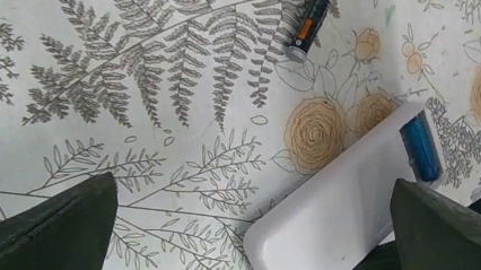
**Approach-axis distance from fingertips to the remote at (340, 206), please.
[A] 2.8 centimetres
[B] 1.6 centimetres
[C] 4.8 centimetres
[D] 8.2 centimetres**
[C] 4.8 centimetres

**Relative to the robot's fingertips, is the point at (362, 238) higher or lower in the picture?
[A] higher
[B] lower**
[B] lower

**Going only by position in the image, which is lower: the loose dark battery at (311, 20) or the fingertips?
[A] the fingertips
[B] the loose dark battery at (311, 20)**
[A] the fingertips

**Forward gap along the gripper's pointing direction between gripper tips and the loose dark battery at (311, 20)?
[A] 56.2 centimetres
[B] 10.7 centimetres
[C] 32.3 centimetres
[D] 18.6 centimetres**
[B] 10.7 centimetres

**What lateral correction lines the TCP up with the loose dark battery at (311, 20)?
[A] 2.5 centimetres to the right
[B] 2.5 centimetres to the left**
[A] 2.5 centimetres to the right

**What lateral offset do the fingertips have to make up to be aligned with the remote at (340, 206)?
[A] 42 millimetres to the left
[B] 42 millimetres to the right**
[B] 42 millimetres to the right

